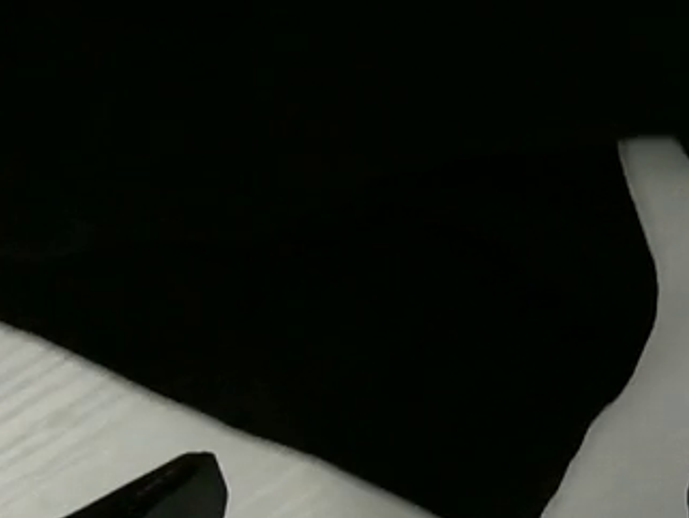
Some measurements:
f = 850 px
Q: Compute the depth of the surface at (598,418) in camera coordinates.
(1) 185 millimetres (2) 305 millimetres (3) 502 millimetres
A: 1
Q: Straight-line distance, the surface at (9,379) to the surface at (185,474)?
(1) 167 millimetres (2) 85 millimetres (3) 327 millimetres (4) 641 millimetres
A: 2
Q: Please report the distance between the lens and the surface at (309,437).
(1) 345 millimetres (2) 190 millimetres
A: 2
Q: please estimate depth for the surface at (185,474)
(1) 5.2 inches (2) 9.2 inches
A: 1
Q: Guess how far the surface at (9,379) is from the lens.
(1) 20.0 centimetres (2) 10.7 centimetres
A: 1
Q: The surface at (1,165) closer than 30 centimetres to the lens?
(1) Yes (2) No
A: 1
